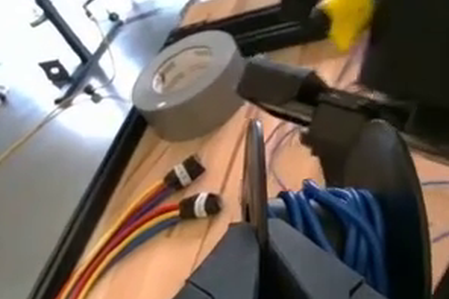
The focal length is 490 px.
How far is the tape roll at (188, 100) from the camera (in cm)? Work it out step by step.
Physical size: about 12.6 cm
Edge pixels: (143, 114), (243, 60)
Apparent size = sqrt((243 - 143)^2 + (114 - 60)^2) = 114 px
Distance from the camera = focal length * physical size / apparent size = 490 * 12.6 / 114 = 54.2 cm
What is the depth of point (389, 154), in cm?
13.1
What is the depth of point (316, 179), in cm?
42.5
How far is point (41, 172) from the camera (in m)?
2.429
